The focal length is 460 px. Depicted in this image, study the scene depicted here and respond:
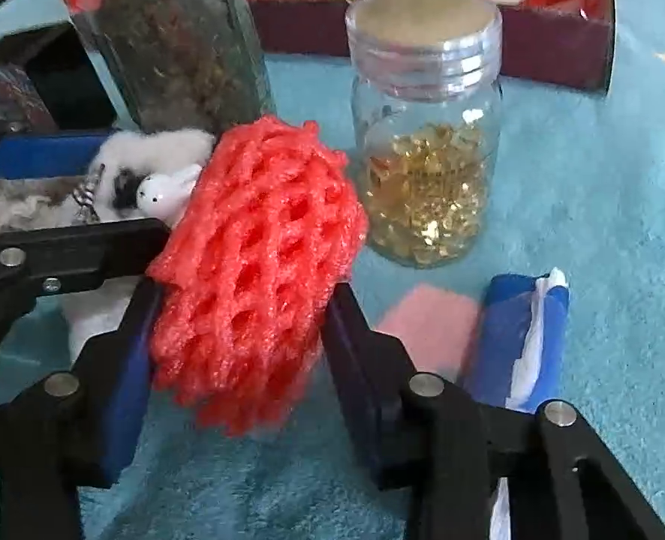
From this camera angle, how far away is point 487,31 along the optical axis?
0.093m

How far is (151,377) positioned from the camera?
0.098m

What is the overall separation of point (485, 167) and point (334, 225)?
50 mm

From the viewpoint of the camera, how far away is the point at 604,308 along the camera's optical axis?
0.429ft

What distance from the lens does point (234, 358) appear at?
0.325ft

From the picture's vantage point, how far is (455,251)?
5.84 inches

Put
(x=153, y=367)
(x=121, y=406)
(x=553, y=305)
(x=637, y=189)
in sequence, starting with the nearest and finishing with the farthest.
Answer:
(x=121, y=406)
(x=153, y=367)
(x=553, y=305)
(x=637, y=189)

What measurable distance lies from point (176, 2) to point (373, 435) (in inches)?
4.98

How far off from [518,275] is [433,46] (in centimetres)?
7.6

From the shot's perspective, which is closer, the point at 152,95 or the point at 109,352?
the point at 109,352

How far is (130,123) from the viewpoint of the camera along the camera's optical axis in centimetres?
22.6

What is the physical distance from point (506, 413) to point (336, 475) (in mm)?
52

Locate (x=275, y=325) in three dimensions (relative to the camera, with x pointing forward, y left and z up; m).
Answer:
(0.103, 0.012, -0.013)

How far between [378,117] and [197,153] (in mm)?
63

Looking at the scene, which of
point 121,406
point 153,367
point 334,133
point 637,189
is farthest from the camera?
point 334,133

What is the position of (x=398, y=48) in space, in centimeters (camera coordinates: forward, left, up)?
(9.5, -1.6, 4.8)

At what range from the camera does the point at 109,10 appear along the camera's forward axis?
11.3cm

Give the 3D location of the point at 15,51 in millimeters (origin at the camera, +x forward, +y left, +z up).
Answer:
(170, 155, 104)

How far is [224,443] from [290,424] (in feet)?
0.065

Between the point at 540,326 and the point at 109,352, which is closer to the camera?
the point at 109,352

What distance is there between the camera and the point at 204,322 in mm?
98

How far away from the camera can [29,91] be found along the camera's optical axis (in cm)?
17.3

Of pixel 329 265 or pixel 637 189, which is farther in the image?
pixel 637 189
